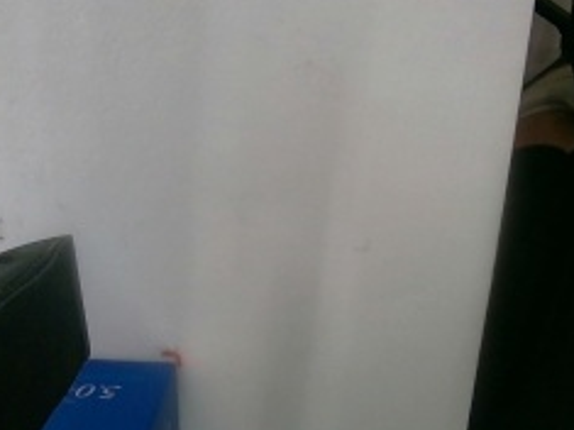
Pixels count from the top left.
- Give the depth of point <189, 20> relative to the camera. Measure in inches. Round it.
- 8 inches.
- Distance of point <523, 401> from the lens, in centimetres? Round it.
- 36 centimetres.
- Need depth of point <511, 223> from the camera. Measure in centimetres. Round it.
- 38 centimetres.
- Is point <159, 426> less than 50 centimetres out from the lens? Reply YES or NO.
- YES.
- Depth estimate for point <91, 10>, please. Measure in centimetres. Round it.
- 21 centimetres.
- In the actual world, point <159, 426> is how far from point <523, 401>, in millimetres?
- 264 millimetres.
